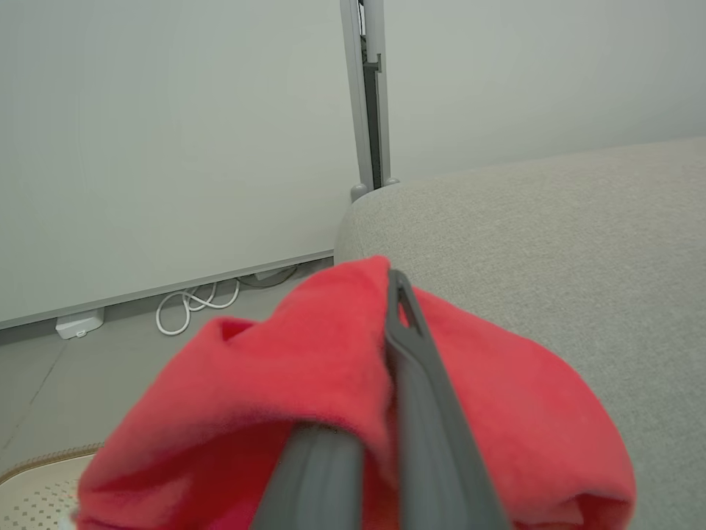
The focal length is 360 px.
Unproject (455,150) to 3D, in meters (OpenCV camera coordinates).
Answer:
(0.238, -0.268, 0.819)

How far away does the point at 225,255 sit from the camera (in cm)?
86.5

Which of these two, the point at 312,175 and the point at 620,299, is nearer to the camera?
the point at 620,299

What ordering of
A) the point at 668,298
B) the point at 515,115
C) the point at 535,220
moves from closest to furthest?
the point at 668,298, the point at 535,220, the point at 515,115

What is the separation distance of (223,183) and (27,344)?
0.631 m

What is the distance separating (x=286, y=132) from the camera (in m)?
0.732

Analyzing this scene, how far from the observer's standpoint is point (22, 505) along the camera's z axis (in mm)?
469

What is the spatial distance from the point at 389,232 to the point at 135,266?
0.667 meters

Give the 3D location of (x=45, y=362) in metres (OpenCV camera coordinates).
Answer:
(-0.684, 0.217, 0.835)

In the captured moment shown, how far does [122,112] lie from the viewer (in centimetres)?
65.9

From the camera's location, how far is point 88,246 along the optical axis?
2.587 feet

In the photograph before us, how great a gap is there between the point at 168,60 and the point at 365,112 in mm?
362

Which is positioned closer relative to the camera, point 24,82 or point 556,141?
point 24,82

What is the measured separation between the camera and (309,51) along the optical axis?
2.155ft

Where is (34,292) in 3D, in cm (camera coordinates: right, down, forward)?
(-69.8, 6.0, 82.3)

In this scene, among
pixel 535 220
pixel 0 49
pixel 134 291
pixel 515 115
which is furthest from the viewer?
pixel 134 291

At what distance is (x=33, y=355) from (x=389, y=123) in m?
0.959

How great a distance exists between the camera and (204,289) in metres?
0.967

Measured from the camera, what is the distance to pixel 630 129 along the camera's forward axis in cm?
85.4

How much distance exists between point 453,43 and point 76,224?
0.836 meters

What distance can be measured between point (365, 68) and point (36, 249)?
2.507ft

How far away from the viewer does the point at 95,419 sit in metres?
0.697

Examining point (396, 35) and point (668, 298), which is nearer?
point (668, 298)
